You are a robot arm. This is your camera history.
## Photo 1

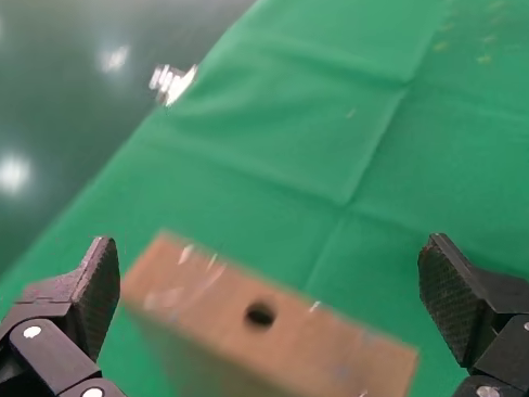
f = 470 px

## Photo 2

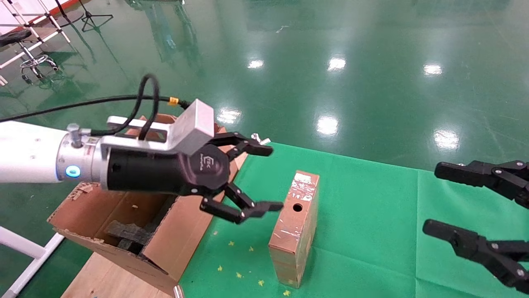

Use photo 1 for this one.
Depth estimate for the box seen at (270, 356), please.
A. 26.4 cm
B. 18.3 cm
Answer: A
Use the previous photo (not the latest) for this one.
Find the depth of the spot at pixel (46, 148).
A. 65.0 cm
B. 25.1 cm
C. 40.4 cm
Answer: A
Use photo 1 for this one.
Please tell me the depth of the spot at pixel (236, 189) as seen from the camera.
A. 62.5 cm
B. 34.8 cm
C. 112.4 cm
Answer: A
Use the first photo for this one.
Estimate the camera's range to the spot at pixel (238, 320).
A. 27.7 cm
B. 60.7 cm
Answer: A
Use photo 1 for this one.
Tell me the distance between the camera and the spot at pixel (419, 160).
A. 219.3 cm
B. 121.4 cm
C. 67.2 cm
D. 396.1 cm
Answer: C
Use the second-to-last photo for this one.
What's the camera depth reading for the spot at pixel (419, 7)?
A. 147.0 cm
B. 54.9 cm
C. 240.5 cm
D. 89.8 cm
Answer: D
